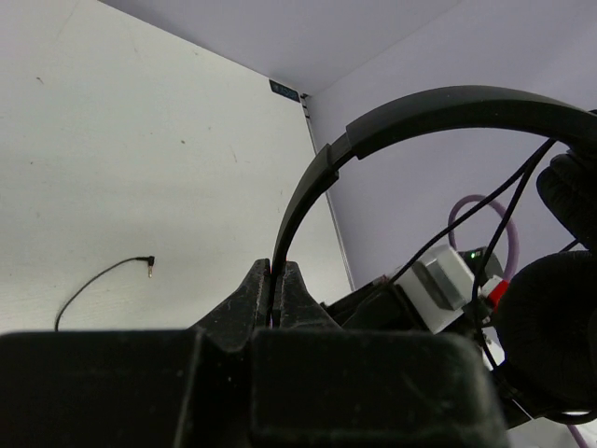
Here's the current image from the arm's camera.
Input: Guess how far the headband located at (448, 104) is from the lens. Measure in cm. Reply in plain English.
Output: Roughly 9.4 cm from the viewpoint.
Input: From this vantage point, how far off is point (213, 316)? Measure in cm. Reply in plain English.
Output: I'd estimate 8.9 cm.
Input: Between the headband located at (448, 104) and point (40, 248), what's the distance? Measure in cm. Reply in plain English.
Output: It's about 45.0 cm.
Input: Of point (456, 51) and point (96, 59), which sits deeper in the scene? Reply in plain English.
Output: Point (456, 51) is further.
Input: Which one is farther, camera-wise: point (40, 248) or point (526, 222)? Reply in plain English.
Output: Point (526, 222), by depth.
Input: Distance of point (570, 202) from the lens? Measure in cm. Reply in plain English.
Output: I'd say 12.2 cm.
